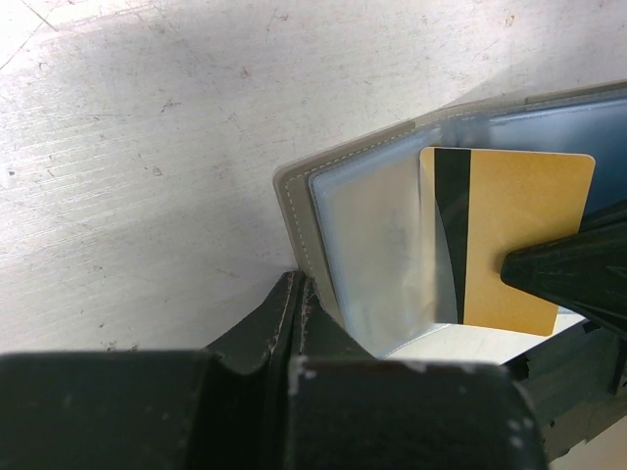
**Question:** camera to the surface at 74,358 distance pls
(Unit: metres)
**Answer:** 0.033 metres from the camera.

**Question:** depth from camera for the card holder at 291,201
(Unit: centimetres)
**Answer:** 13.8 centimetres from the camera.

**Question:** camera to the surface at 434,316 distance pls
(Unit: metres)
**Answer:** Roughly 0.179 metres.

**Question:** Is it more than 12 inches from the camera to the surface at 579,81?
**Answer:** No.

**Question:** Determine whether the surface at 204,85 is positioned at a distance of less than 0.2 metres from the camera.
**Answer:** Yes.

